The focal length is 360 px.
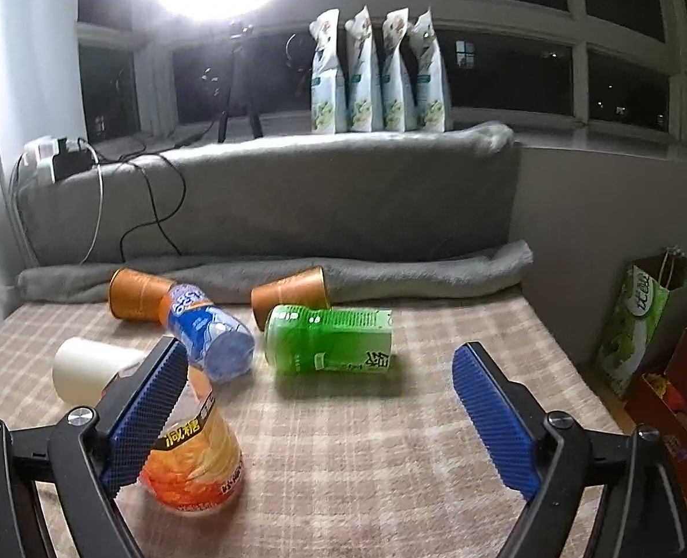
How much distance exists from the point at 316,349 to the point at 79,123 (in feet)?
2.728

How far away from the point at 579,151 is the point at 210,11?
606 mm

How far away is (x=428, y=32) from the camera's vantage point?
1.667ft

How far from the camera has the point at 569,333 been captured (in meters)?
0.586

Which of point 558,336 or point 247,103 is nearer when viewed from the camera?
point 247,103

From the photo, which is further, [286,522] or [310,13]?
[310,13]

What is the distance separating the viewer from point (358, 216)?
47.0 cm

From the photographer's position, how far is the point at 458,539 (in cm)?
18.8

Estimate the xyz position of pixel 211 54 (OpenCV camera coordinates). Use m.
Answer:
(-0.458, -0.788, 1.024)

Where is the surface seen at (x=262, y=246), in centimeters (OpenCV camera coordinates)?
(-11.3, -4.4, 48.8)

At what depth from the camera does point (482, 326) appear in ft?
1.306

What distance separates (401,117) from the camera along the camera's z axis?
0.565 meters

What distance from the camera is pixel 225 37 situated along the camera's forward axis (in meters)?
0.966

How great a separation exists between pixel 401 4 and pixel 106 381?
4.164 ft

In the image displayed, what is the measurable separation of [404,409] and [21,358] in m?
0.494

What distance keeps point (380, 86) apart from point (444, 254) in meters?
0.317

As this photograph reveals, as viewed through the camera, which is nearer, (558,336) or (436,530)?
(436,530)

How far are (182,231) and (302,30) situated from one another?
0.926 m

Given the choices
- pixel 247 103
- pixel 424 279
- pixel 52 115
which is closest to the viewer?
pixel 424 279

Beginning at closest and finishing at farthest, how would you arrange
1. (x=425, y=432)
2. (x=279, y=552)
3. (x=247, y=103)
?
1. (x=279, y=552)
2. (x=425, y=432)
3. (x=247, y=103)

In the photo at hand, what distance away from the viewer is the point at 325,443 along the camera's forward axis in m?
0.276

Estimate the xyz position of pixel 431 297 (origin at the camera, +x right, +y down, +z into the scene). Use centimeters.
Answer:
(11.2, 2.4, 44.9)

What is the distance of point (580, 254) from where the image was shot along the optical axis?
505mm
